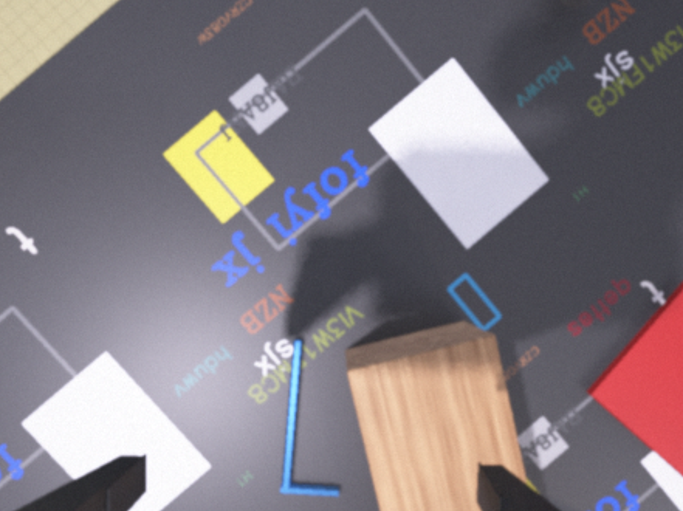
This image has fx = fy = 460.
[INFO] the hex key at (291, 432) depth estimate: 21.2 centimetres
[INFO] which nearer pixel (129, 106) or the block at (429, 488): the block at (429, 488)
[INFO] pixel (414, 226) depth: 21.9 centimetres
[INFO] pixel (570, 294) distance to camera: 21.9 centimetres
